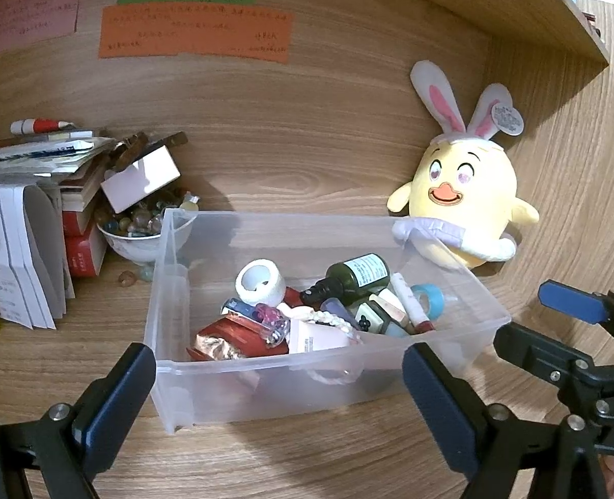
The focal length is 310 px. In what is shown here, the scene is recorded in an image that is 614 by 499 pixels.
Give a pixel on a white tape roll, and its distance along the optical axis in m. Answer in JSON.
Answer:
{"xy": [260, 281], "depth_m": 0.257}

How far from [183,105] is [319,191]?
0.684ft

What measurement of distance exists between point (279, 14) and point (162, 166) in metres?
0.213

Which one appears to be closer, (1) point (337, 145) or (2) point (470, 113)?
(1) point (337, 145)

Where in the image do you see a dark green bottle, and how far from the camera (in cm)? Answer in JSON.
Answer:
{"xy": [353, 273], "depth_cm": 27.6}

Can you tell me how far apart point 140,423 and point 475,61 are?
23.38 inches

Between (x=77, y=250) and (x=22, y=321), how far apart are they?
3.43 inches

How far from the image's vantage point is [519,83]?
1.082 ft

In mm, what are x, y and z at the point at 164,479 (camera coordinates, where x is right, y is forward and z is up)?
(-82, 134, -137)

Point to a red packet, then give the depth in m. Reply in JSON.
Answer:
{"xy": [224, 342], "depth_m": 0.198}

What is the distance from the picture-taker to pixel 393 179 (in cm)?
44.8

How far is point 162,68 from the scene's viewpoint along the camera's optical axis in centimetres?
26.5

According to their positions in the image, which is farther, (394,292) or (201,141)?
(201,141)

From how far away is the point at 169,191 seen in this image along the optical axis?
0.306 meters

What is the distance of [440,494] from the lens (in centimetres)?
15.0

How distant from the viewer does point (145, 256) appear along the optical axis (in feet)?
0.877

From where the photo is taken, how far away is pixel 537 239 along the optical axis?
0.347 m

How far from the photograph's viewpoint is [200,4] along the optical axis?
0.239 meters

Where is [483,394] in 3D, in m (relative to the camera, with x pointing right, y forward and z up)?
(0.163, 0.228, -0.128)

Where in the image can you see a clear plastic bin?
(178, 387)

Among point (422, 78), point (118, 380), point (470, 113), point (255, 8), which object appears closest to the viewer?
point (118, 380)
